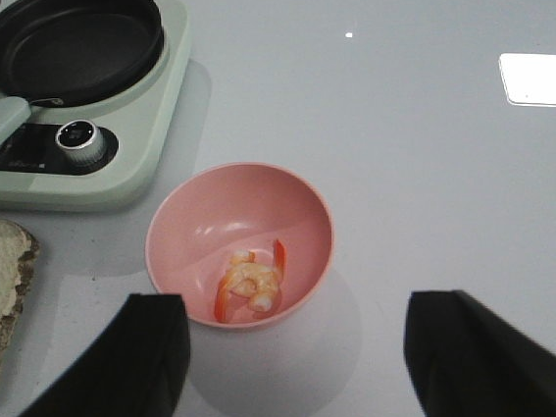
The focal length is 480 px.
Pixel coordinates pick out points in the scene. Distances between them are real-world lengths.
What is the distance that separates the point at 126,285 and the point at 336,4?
0.419 metres

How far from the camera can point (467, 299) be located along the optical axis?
10.4 cm

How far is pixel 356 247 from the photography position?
0.403m

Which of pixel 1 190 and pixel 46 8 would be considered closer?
pixel 1 190

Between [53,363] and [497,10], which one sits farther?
[497,10]

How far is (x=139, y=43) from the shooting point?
1.536 ft

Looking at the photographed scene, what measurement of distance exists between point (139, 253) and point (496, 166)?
32.9cm

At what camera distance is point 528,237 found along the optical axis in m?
0.402

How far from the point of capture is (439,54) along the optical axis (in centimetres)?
53.3

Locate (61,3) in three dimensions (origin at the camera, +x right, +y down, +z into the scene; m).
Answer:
(-0.219, -0.208, 0.493)

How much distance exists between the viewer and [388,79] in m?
0.514

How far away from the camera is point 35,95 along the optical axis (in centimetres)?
41.4

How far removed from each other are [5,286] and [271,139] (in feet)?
0.837

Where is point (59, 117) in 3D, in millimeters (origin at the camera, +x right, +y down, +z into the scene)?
(-186, -78, 415)

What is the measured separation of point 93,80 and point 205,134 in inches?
4.36

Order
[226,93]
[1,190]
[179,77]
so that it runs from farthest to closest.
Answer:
[226,93] > [179,77] > [1,190]

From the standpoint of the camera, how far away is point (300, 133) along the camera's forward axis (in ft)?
1.563

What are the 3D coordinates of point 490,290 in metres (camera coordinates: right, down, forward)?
(0.166, 0.064, 0.378)

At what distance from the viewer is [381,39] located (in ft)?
1.811

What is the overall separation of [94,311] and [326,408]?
0.627 ft

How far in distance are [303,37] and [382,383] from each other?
0.390 metres

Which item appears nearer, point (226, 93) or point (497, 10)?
point (226, 93)

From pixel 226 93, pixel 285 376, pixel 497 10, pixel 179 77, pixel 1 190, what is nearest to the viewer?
pixel 285 376
